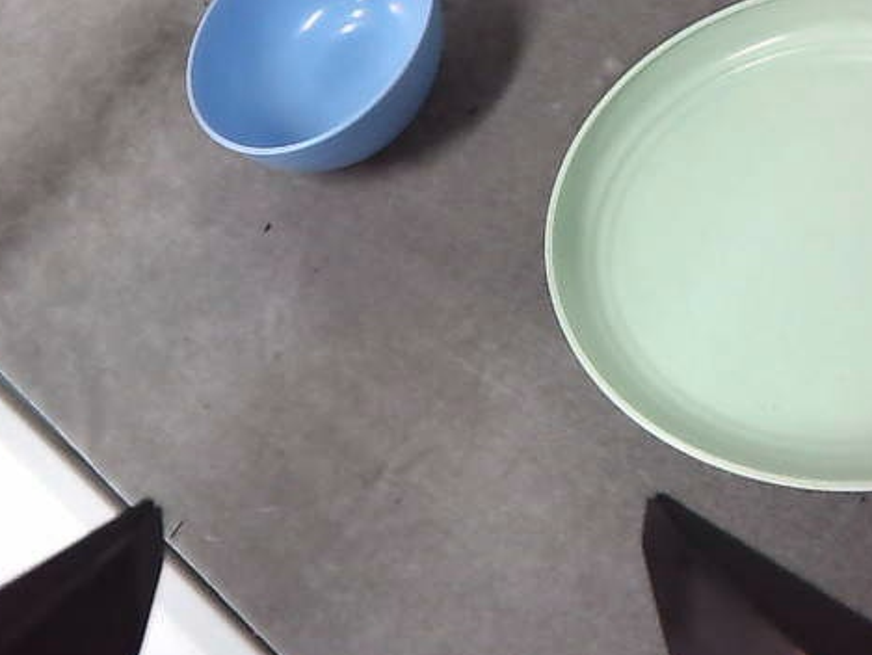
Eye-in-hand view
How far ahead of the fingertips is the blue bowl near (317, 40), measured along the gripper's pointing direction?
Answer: 38.2 centimetres
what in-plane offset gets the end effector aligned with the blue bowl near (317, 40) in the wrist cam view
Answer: left 4.8 centimetres, up 5.0 centimetres
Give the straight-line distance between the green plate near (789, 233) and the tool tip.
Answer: 25.7 centimetres
